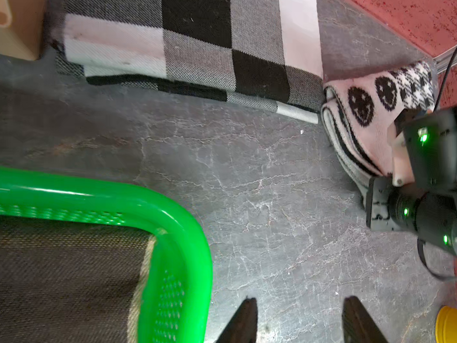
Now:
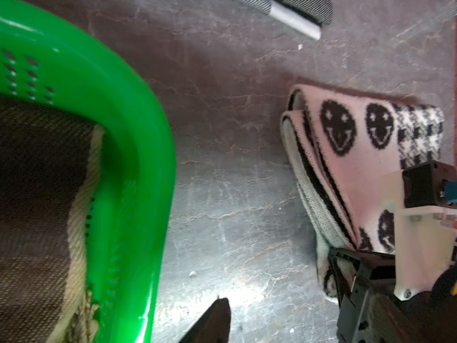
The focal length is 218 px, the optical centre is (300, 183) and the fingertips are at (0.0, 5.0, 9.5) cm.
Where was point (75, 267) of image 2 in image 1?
out of view
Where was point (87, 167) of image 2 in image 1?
[141, 268]
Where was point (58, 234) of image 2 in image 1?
[121, 327]
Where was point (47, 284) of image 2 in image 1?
out of view
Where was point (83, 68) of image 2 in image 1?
[153, 214]
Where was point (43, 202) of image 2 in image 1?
[111, 302]
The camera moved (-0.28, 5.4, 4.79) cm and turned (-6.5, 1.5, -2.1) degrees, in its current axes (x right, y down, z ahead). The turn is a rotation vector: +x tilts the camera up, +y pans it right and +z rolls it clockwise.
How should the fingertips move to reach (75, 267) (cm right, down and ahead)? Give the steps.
In image 1: out of view, so can't triangulate
Depth ~ 14.5 cm
Right of the camera ~ -15.0 cm
Down from the camera ~ 5.2 cm
Offset = (right, down, depth) - fingertips = (-15.0, 5.2, 14.5) - (0.0, 5.0, 9.5) = (-15.0, 0.2, 5.0) cm
Between the fingers? no
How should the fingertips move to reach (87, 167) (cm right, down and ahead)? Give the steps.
In image 1: (141, 268)
Lens distortion: small, but non-square pixels can throw off triangulation
Depth ~ 15.0 cm
Right of the camera = (x - centre x) * depth / focal length = (87 - 300) * 15.0 / 218 = -14.7 cm
Down from the camera = (y - centre y) * depth / focal length = (167 - 183) * 15.0 / 218 = -1.1 cm
Offset = (right, down, depth) - fingertips = (-14.7, -1.1, 15.0) - (0.0, 5.0, 9.5) = (-14.7, -6.1, 5.5) cm
Between the fingers? no
